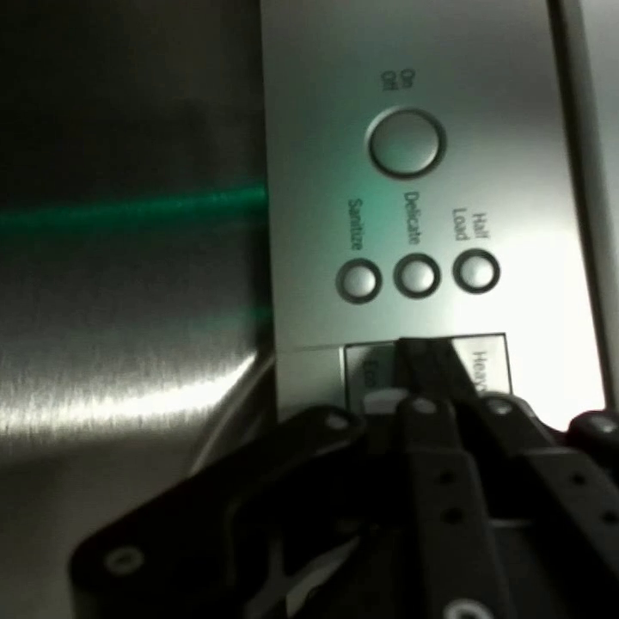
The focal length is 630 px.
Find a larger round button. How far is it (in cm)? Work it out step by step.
Location: (407, 143)
Edges: (370, 143), (442, 143)
Apparent size = 442 - 370 = 72 px
Real size ≈ 2.1 cm
Distance from the camera = focal length · real size / apparent size = 630 · 2.1 / 72 = 18.4 cm
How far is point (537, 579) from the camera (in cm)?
8.4
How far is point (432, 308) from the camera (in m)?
0.18
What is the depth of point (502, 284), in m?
0.18
